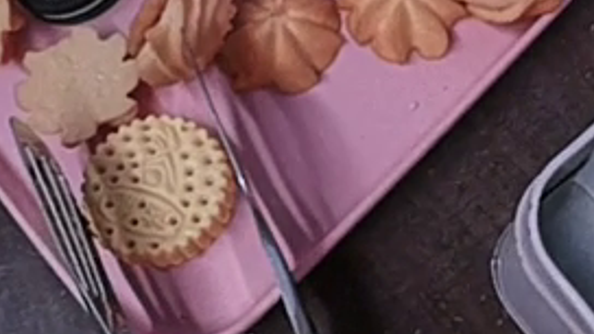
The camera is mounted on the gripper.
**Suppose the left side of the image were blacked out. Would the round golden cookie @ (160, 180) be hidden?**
Yes.

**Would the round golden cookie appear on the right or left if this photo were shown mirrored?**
Right.

